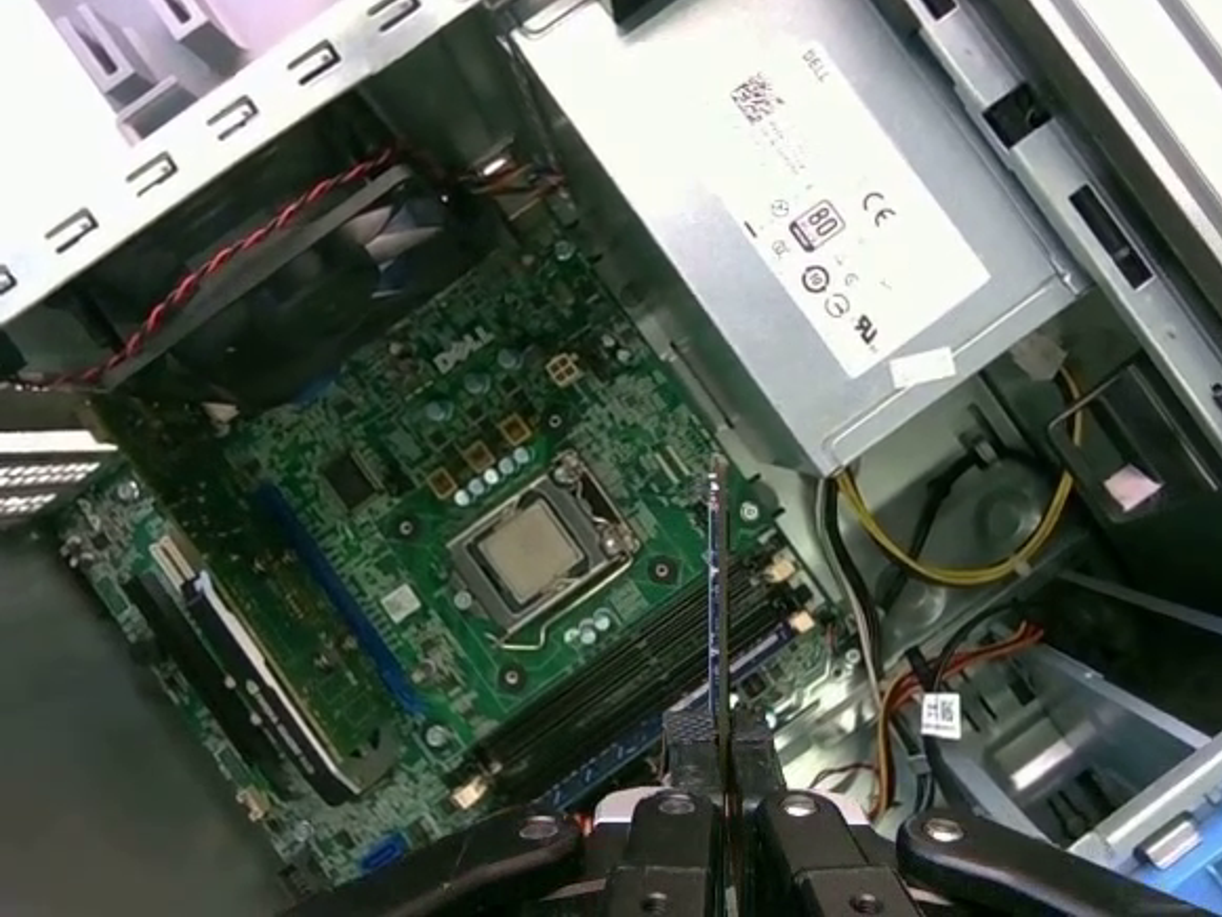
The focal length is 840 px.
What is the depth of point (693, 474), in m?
0.342
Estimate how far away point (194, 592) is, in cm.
27.3
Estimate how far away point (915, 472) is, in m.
0.352
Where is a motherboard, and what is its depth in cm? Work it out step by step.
Position in the image: (409, 589)
Endpoints: (156, 671), (716, 452)
Apparent size = sqrt((716 - 156)**2 + (671 - 452)**2) = 601 px
Real size ~ 24.6 cm
Distance = focal length * real size / apparent size = 840 * 24.6 / 601 = 34.4 cm
